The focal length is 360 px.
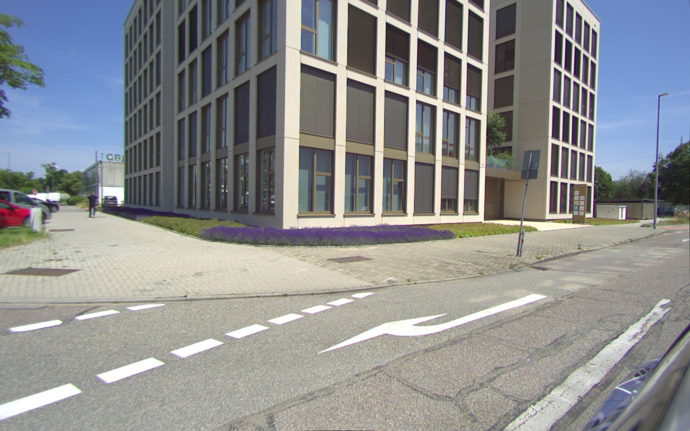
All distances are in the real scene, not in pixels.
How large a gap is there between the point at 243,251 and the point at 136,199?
3509 cm

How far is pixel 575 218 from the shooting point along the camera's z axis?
32.9 metres

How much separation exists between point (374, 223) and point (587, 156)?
34797 mm

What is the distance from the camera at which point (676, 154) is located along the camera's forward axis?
74987mm

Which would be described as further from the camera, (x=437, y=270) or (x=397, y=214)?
(x=397, y=214)

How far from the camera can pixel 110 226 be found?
1807 centimetres

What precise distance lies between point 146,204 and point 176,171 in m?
10.7

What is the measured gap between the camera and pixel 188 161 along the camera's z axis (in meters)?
25.7

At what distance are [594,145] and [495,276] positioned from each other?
43.6 metres

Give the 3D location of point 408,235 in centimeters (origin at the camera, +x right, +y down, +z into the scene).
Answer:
(280, 94, 1466)

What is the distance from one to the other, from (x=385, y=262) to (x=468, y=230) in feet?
33.3

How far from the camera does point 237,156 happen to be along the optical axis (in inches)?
780

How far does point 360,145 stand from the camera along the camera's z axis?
1824 cm

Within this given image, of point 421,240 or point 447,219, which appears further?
point 447,219

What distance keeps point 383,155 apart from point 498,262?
9833 millimetres

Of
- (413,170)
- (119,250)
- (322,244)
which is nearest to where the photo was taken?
(119,250)

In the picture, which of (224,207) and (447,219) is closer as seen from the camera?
(224,207)

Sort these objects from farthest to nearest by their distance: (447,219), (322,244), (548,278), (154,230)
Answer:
(447,219), (154,230), (322,244), (548,278)

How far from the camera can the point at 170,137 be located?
31569 millimetres

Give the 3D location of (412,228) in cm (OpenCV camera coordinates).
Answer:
(350, 80, 1726)

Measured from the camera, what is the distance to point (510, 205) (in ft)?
120

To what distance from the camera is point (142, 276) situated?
24.3ft

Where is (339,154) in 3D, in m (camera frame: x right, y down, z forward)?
(-0.02, -2.65, 17.31)
